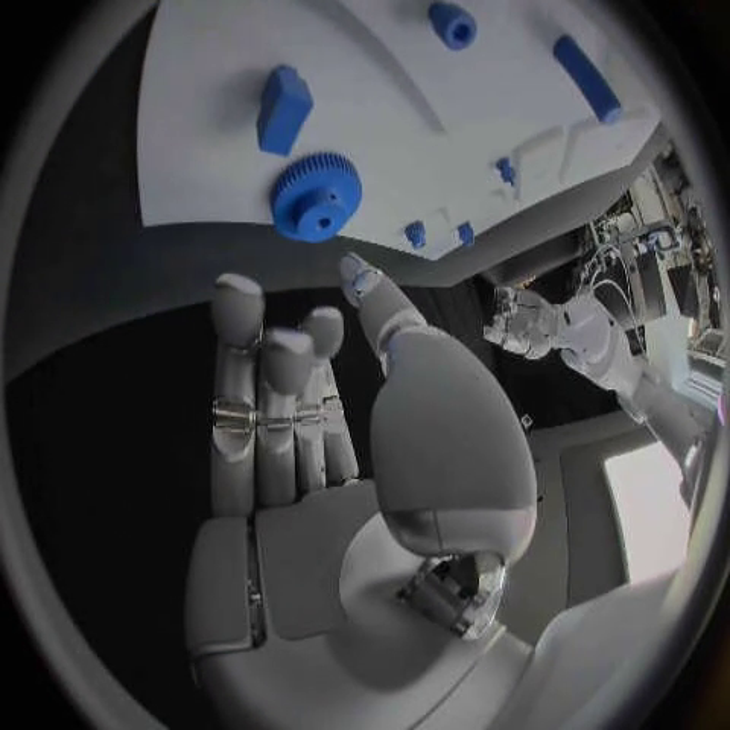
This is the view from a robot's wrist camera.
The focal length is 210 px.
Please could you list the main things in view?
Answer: Two robotic hands, blue parts, a white surface, background equipment
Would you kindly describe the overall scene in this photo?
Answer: A grey robotic hand fills the foreground, with a white surface holding several blue parts beyond it. Another robotic hand and arm can be seen on the right, near a cluttered area of equipment. The view is round and dark at the edges, as if taken through a wide-angle lens.
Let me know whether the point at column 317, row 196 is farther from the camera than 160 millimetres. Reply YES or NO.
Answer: NO.
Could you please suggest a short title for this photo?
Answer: Robot Hand Beside Blue Parts
